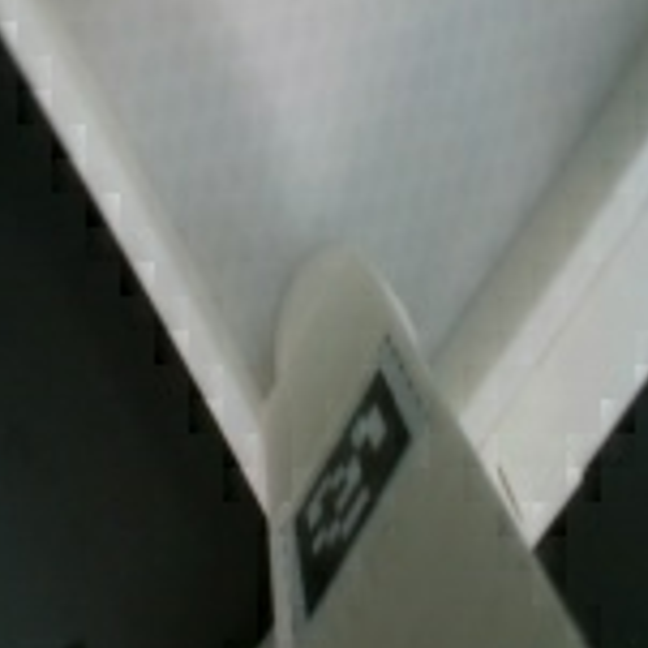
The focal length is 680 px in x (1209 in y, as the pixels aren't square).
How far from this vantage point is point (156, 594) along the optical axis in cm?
18.7

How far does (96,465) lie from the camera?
18.0 centimetres

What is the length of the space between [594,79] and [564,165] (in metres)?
0.015

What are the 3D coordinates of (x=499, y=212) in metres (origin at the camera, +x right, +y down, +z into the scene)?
(0.048, -0.017, 0.187)

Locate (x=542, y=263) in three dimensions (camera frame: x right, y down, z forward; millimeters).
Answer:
(55, -9, 171)

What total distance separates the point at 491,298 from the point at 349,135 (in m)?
0.046

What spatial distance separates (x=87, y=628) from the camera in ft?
0.609

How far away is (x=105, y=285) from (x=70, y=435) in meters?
0.025

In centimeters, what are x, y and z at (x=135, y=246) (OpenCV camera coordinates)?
(-4.5, -1.0, 16.1)

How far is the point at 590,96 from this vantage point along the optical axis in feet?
0.611

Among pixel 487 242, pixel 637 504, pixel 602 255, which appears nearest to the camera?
pixel 602 255

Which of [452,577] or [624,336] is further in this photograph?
[624,336]

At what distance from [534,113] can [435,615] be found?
0.120 meters

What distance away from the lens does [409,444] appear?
10.3 cm

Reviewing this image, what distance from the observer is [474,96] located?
0.181 metres

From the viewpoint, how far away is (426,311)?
0.613 ft

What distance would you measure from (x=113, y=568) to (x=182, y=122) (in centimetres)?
7.1

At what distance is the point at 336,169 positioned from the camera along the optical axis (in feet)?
0.584

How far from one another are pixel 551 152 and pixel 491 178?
1.7cm

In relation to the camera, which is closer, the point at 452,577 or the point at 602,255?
the point at 452,577

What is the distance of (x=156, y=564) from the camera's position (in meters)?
0.186

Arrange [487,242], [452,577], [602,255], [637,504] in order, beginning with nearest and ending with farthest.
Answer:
1. [452,577]
2. [602,255]
3. [487,242]
4. [637,504]
